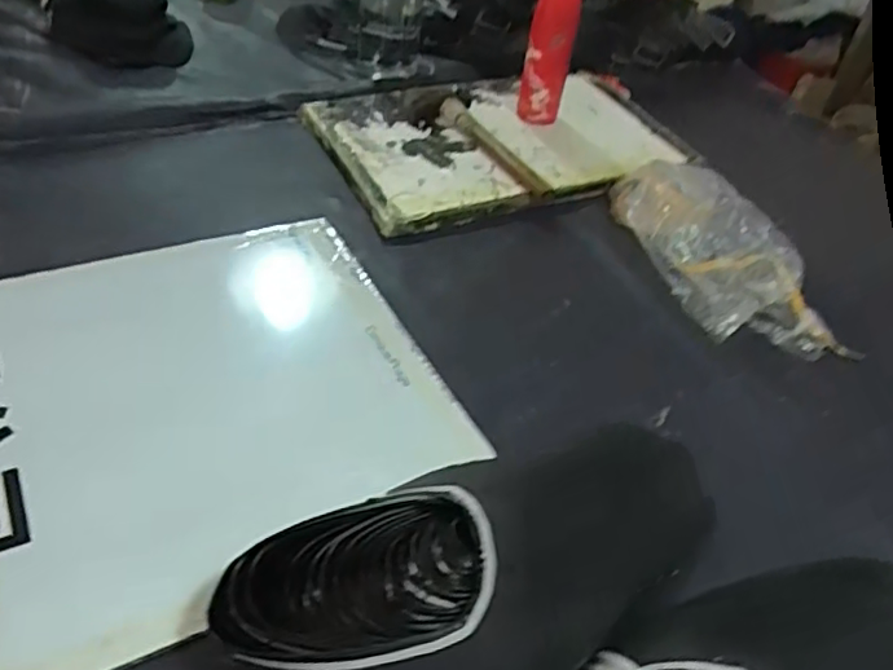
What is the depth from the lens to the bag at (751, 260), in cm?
80.5
